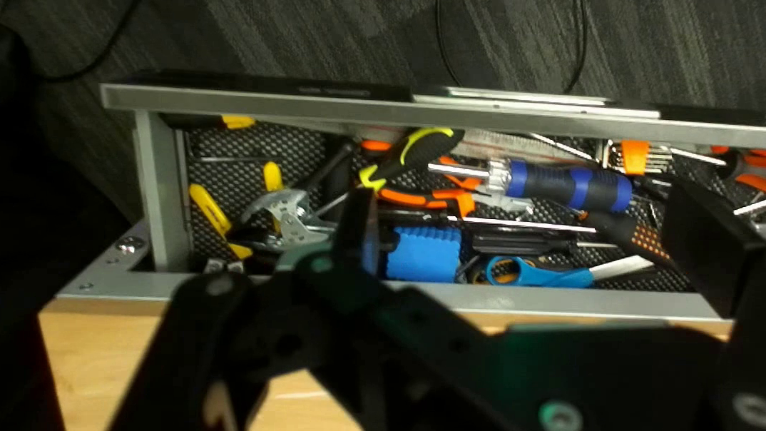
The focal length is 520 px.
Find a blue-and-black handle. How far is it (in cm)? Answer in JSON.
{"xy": [567, 187], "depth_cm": 49.9}
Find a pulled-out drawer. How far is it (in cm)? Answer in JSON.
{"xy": [260, 105], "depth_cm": 44.2}
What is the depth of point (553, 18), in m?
1.47
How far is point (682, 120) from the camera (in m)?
0.46
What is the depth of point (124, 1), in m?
1.43
